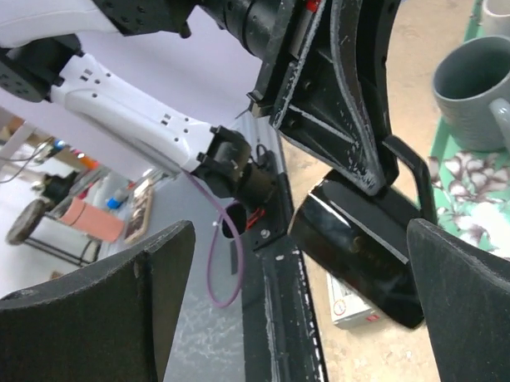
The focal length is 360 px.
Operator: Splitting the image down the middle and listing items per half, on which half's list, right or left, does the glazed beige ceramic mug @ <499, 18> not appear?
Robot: left
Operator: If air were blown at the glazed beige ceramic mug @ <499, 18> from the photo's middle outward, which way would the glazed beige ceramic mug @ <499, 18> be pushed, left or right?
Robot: right
